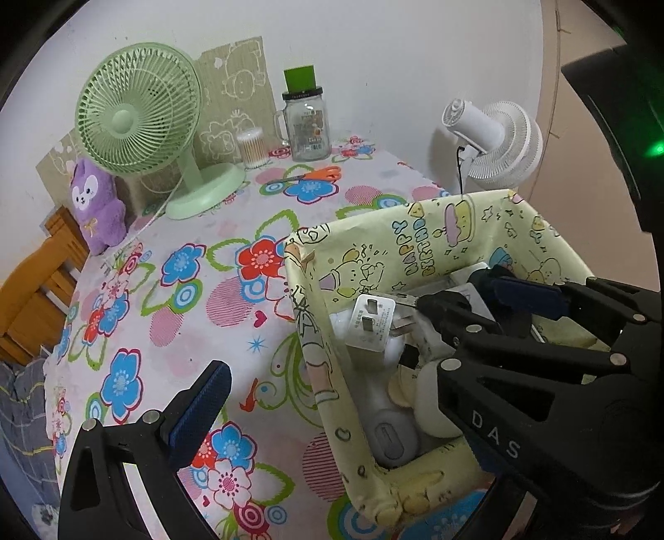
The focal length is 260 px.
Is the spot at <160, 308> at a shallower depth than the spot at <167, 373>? no
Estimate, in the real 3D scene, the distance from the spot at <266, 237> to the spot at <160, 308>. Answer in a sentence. A string stretched from the spot at <266, 237> to the spot at <160, 308> would measure 16.3 cm.
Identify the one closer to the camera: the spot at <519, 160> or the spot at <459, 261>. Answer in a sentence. Weighing the spot at <519, 160> against the spot at <459, 261> for camera distance, the nearer is the spot at <459, 261>.
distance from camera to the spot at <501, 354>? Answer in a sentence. In camera coordinates, the spot at <501, 354> has a depth of 7.2 cm.
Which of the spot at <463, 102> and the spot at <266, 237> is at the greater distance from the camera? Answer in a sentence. In this photo, of the spot at <463, 102> and the spot at <266, 237>, the more distant one is the spot at <463, 102>.
